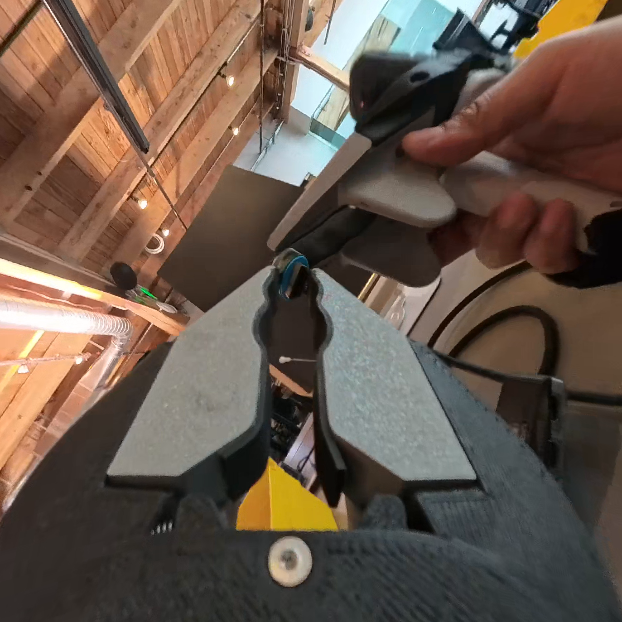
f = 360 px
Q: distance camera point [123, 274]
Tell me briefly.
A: It's 188.0 in away.
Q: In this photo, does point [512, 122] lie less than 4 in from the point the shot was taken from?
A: No
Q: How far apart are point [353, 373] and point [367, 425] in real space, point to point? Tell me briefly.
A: About 0.6 in apart.
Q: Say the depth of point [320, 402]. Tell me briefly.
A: Depth: 3.1 in.
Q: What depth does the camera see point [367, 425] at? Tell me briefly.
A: Looks like 2.9 in.
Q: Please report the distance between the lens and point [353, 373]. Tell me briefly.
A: 3.4 in or so.
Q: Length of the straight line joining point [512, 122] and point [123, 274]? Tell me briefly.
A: They're about 209.5 in apart.
